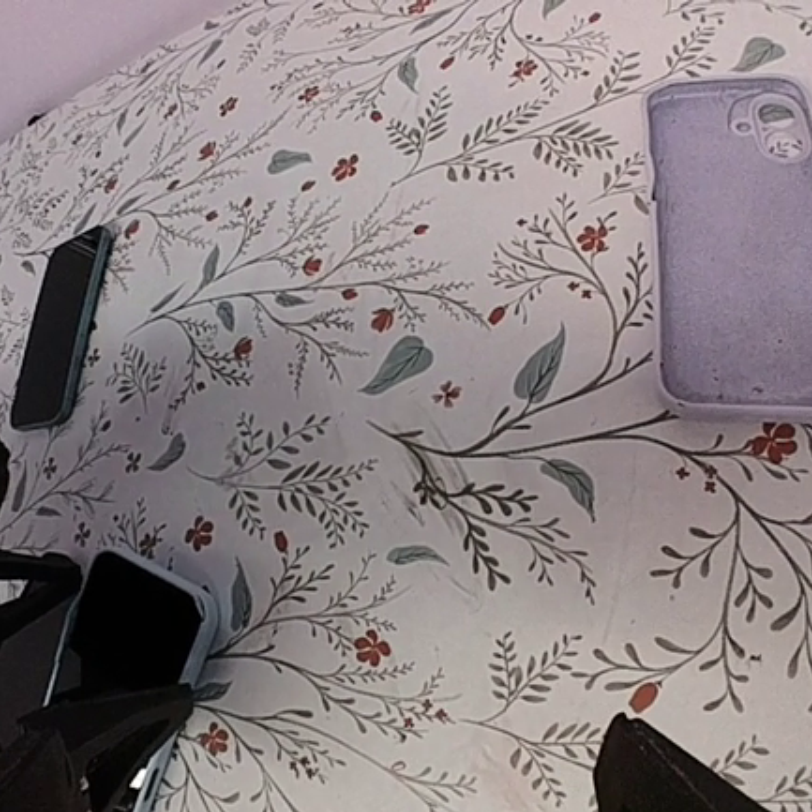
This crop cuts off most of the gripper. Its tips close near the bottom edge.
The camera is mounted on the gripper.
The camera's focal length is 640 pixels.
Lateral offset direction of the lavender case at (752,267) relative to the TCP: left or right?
That's right.
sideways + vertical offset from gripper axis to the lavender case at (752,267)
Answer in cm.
Move 15.5 centimetres to the right and 6.6 centimetres up.
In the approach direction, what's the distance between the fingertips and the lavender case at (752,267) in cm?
Something like 13.6 centimetres.
